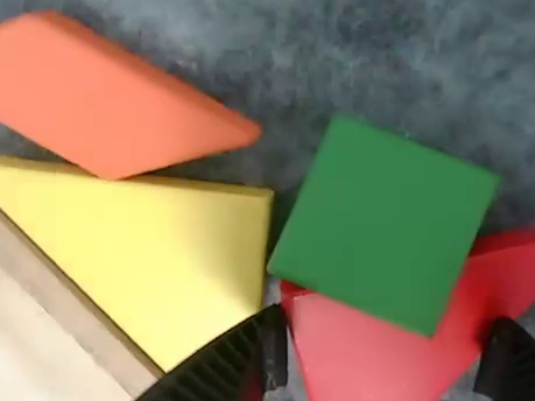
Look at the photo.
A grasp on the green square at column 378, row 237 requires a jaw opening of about 4 cm.
